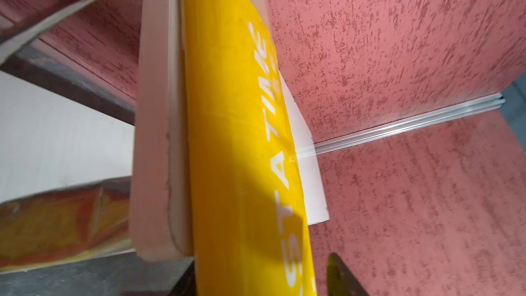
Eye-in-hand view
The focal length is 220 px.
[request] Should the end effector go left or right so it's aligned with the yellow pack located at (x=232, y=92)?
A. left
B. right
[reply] A.
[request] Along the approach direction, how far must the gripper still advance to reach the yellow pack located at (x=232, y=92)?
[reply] 0.6 in
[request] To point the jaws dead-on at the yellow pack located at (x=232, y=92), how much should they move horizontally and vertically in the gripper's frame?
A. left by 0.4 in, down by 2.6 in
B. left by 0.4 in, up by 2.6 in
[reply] B.
